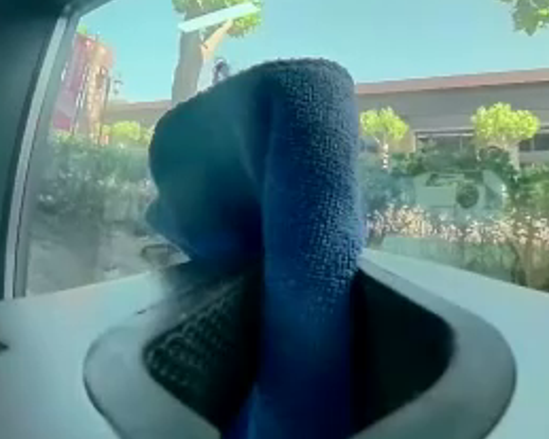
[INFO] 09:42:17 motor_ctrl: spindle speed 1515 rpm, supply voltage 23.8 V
Say the depth of the spot at pixel (355, 200). In centimetres, please. No need to be exact. Return JSON.
=> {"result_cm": 9}
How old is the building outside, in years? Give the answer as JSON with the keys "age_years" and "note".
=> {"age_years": null, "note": "can't tell the building's age from a photo"}
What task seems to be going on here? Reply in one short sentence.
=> The gripper seems to be holding or moving a piece of fabric near a window.
I'd like the distance from the camera to the spot at pixel (314, 321). In centimetres, please. No need to be exact. Return JSON.
=> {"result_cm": 9}
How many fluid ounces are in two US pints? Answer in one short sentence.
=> Two US pints hold 32 US fluid ounces.
For this image, is the camera closer to the blue cloth at (266, 172) or not, when compared with the spot at pixel (98, 132)? Return JSON.
=> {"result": true}
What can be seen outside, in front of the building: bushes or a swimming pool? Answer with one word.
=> Bushes
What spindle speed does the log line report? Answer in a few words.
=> 1515 rpm
